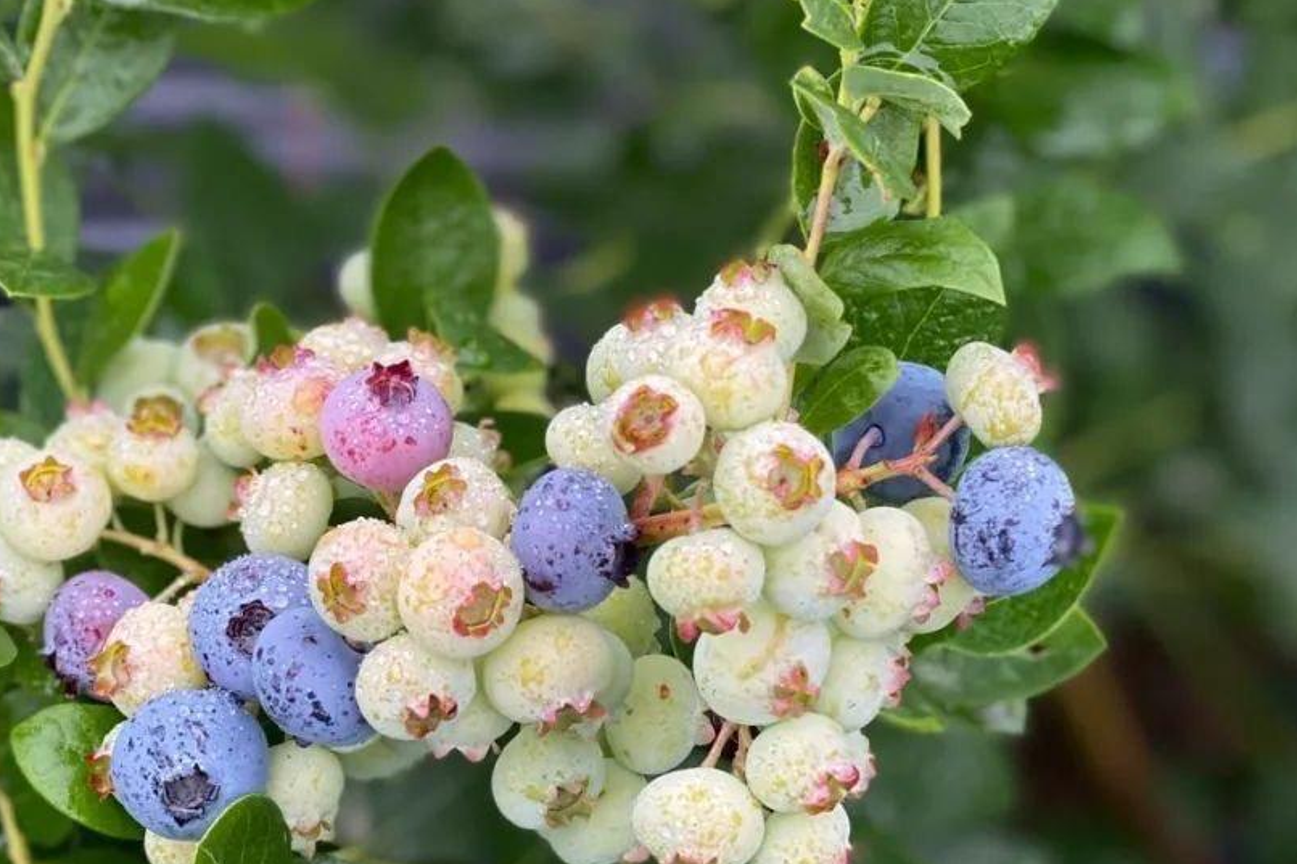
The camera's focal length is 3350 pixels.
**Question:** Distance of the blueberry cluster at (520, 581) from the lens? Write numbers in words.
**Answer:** thirty-three centimetres

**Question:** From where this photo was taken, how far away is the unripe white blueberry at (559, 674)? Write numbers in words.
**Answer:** thirty-three centimetres

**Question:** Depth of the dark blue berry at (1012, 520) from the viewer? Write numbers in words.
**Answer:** thirty-three centimetres

